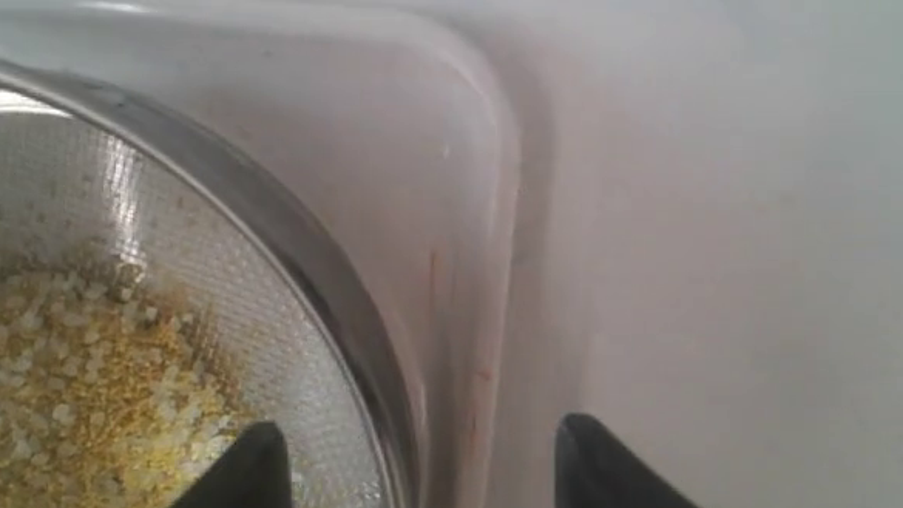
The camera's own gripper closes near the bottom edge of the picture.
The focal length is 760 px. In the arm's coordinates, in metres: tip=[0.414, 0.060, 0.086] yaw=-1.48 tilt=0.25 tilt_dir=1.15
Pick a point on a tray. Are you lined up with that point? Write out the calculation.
Tray: at (448, 170)
Spot straight below the gripper: (471, 352)
Gap right in the image ≈ -0.007 m
Gap up in the image ≈ 0.044 m
Image right, in the arm's axes = (cos(yaw), sin(yaw)) = (cos(-1.48), sin(-1.48)) = (0.091, -0.996)
Image up, in the arm's axes = (-sin(yaw), cos(yaw)) = (0.996, 0.091)
Move = gap right × image right + gap up × image up = -0.007 × (0.091, -0.996) + 0.044 × (0.996, 0.091) = (0.043, 0.011) m
New position = tip + move = (0.414, 0.060) + (0.043, 0.011) = (0.457, 0.071) m
Distance to move = √(0.043² + 0.011²) = 0.044 m
Lined up (within 0.02 m)? 0.044 ≥ 0.02, so no
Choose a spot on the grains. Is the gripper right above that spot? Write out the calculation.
Grains: at (40, 403)
Spot straight below the gripper: (471, 352)
Gap right in the image ≈ -0.112 m
Gap up in the image ≈ -0.021 m
Image right, in the arm's axes = (cos(yaw), sin(yaw)) = (cos(-1.48), sin(-1.48)) = (0.091, -0.996)
Image up, in the arm's axes = (-sin(yaw), cos(yaw)) = (0.996, 0.091)
Move = gap right × image right + gap up × image up = -0.112 × (0.091, -0.996) + (-0.021) × (0.996, 0.091) = (-0.031, 0.110) m
New position = tip + move = (0.414, 0.060) + (-0.031, 0.110) = (0.383, 0.170) m
Distance to move = √((-0.031)² + 0.110²) = 0.114 m
Lined up (within 0.02 m)? 0.114 ≥ 0.02, so no
